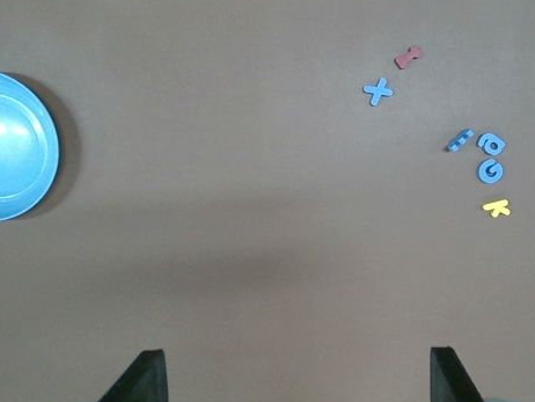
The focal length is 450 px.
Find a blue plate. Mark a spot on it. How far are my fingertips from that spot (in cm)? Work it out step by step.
Where the fingertips would meet: pixel (299, 355), depth ≈ 16.4 cm
Blue plate: pixel (6, 132), depth ≈ 59.3 cm
Ahead = object depth - fingertip depth = 59.3 - 16.4 = 42.9 cm
Right of the fingertips ≈ -42.1 cm
Down from the fingertips ≈ -13.9 cm
Straight-line distance = sqrt(ahead^2 + right^2 + down^2) = sqrt(42.9^2 + (-42.1)^2 + (-13.9)^2) = 61.7 cm
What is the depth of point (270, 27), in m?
0.587
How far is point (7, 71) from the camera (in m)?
0.592
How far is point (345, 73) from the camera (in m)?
0.594
